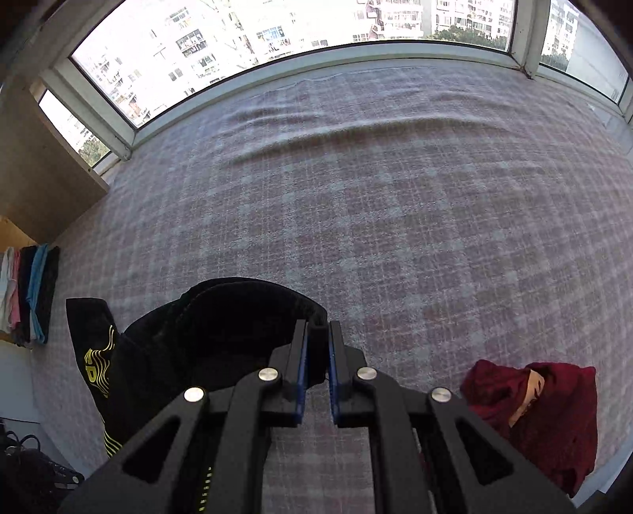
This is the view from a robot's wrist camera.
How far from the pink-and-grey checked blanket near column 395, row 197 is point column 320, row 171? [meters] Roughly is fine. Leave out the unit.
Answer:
0.08
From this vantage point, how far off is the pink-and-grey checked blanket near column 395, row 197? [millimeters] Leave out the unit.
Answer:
205
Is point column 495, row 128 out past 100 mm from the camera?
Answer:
Yes
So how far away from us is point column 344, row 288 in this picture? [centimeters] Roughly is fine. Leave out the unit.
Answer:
19
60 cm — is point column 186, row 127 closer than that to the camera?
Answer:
Yes
